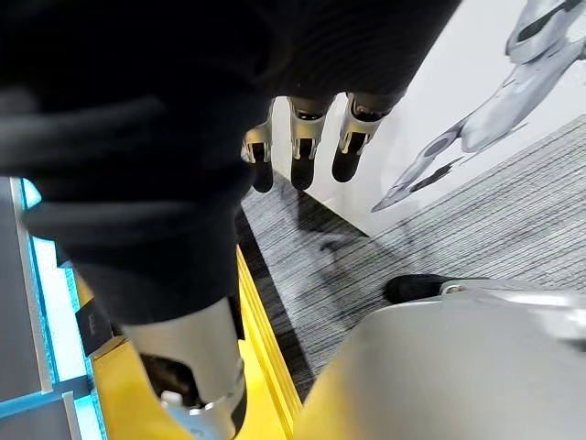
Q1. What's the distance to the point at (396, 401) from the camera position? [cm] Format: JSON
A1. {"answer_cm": 12}

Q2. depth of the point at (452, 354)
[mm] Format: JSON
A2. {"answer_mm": 123}

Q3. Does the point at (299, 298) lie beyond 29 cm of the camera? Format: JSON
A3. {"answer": true}

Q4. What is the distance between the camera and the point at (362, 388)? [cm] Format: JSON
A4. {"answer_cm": 13}

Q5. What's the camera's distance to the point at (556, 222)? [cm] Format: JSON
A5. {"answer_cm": 46}

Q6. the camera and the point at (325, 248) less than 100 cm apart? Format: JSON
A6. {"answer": true}

